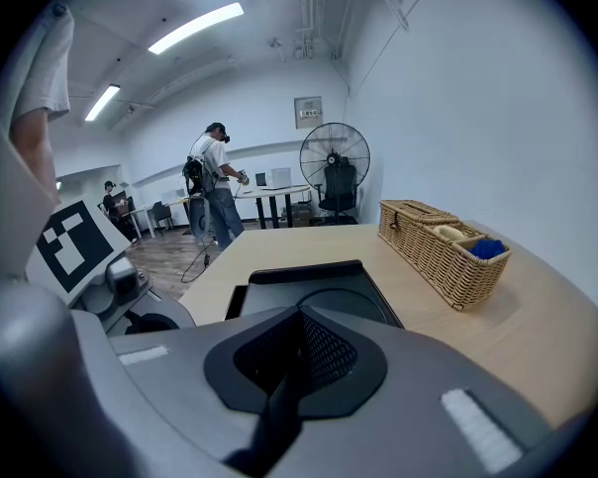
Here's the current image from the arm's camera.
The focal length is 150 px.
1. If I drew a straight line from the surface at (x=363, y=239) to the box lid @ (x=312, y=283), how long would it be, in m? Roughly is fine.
About 0.3 m.
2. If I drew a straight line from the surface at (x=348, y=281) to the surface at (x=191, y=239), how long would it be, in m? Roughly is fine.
About 3.1 m.
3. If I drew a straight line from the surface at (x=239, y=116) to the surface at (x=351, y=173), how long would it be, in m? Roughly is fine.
About 2.1 m.
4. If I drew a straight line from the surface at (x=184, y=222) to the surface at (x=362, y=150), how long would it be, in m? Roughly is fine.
About 3.7 m.
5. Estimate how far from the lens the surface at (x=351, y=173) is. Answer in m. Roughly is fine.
I'd say 1.7 m.
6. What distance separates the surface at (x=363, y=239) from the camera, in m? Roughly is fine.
Approximately 0.4 m.
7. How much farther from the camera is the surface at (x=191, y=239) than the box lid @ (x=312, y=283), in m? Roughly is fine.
Close to 2.3 m.
